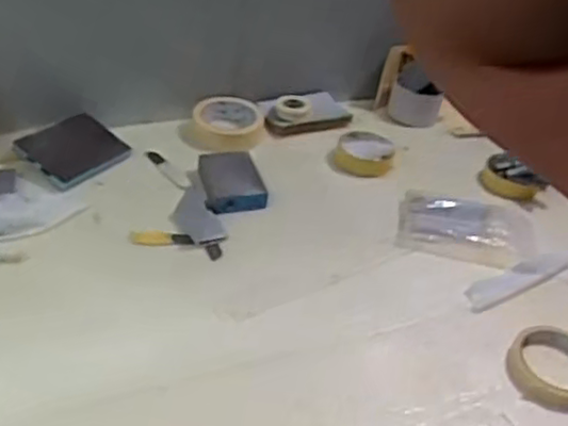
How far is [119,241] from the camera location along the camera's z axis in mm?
824

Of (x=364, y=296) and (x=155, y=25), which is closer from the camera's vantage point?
(x=364, y=296)

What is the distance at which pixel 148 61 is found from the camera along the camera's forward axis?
1196mm

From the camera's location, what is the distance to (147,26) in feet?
3.545

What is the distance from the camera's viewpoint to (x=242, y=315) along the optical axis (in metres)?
0.746

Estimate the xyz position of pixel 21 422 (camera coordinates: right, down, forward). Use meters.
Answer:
(-0.230, 0.184, 0.634)

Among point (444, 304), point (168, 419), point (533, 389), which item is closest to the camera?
point (168, 419)

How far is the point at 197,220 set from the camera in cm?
85.3

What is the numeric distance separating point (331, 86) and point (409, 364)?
29.09 inches

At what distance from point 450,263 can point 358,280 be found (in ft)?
0.361

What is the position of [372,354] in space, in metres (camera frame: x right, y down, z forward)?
(0.089, 0.143, 0.744)

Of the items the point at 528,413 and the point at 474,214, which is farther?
the point at 474,214

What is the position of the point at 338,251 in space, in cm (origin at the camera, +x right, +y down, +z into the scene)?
(6.1, 4.4, 83.2)

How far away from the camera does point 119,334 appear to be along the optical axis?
70.9 centimetres

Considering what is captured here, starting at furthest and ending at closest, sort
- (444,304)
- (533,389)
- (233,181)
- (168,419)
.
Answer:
(233,181) > (444,304) > (533,389) > (168,419)

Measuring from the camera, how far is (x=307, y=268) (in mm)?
805

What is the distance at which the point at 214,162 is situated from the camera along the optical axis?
0.910 m

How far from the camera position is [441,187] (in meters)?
0.928

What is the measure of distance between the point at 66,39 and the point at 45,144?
0.992 ft

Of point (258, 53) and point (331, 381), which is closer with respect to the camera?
point (331, 381)

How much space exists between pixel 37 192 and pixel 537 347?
1.914 ft

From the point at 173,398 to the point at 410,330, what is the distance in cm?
26.3

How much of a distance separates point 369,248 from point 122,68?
60.4 cm
